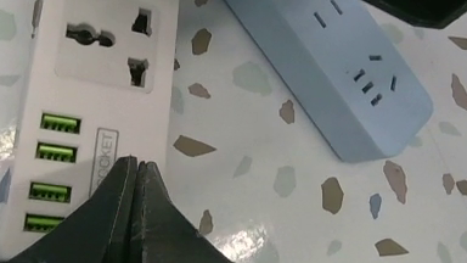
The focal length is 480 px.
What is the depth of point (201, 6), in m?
0.22
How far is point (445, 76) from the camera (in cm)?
25.9
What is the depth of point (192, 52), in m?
0.21
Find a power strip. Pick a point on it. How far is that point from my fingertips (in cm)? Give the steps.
Where the fingertips would meet: at (137, 170), depth ≈ 14.8 cm
Power strip: at (95, 108), depth ≈ 15.5 cm
Forward = object depth - fingertip depth = 15.5 - 14.8 = 0.7 cm
Right of the fingertips ≈ -1.4 cm
Down from the fingertips ≈ -1.9 cm
Straight-line distance = sqrt(forward^2 + right^2 + down^2) = sqrt(0.7^2 + (-1.4)^2 + (-1.9)^2) = 2.5 cm
